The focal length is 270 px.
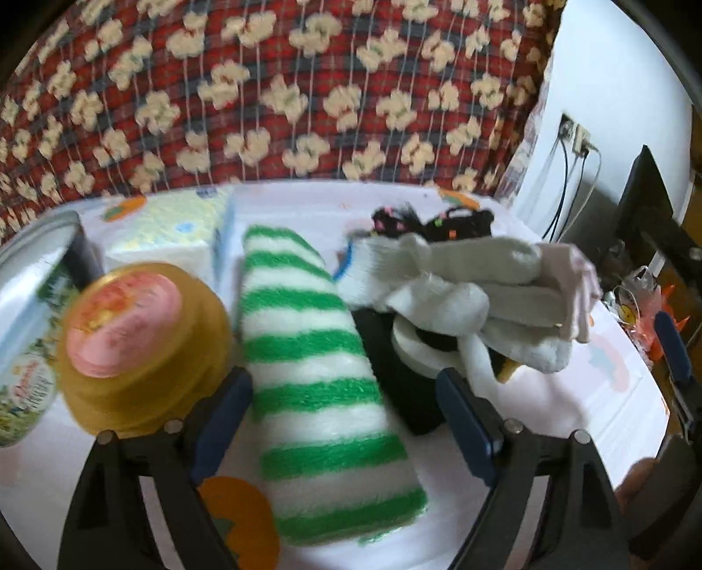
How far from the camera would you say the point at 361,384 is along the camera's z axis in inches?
4.29

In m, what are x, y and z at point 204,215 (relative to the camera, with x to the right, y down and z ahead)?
(-0.107, -0.066, 0.181)

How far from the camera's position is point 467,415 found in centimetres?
7.5

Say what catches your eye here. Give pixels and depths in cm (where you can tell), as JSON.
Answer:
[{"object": "table", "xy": [570, 407]}, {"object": "tin", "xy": [31, 307]}, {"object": "striped towel", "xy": [316, 373], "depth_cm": 10.7}, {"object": "tub", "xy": [135, 346], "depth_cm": 8.9}, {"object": "tissue pack", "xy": [171, 232], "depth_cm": 15.9}]

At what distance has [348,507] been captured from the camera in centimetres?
6.9

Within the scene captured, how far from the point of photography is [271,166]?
0.399 metres

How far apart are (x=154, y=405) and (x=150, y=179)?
430mm

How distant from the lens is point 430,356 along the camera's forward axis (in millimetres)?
144

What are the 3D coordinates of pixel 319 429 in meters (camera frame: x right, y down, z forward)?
(-0.009, 0.047, 0.089)

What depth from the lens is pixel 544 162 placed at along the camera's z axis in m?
0.484

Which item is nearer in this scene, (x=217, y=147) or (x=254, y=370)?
(x=254, y=370)

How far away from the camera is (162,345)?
0.094 meters

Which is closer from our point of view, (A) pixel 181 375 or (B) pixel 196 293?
(A) pixel 181 375

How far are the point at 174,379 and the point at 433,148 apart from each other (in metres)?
0.528

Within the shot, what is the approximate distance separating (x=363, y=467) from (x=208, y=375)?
7.9 centimetres

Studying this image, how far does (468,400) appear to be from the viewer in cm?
7.8

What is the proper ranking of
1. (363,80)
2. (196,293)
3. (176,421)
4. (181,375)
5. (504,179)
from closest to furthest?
(176,421) < (181,375) < (196,293) < (363,80) < (504,179)

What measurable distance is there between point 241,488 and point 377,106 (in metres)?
0.495
